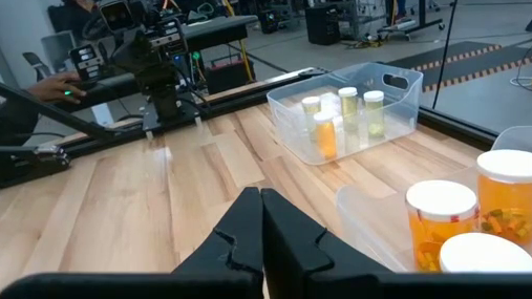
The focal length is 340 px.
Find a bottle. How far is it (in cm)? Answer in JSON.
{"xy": [374, 97], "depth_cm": 48.3}
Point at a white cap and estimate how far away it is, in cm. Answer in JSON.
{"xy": [476, 252], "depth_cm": 20.4}
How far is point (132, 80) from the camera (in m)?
1.125
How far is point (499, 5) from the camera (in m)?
4.680
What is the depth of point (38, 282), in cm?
3.4
